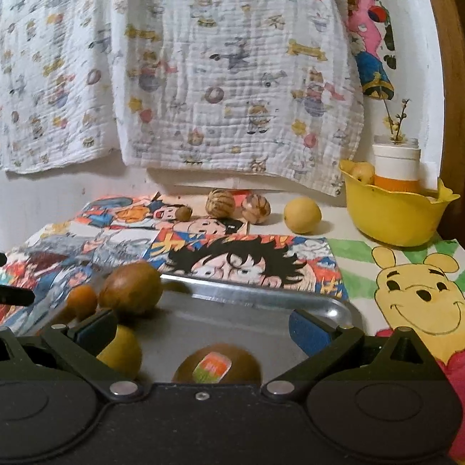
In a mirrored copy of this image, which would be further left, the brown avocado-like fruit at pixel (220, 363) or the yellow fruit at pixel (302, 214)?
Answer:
the yellow fruit
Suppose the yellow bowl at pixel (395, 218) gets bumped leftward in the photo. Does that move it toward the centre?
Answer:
yes
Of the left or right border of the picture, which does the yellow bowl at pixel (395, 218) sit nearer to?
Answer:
right
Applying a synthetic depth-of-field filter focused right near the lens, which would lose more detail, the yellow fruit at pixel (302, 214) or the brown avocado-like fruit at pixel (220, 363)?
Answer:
the yellow fruit
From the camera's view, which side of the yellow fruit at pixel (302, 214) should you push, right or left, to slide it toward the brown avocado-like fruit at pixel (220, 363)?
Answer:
right
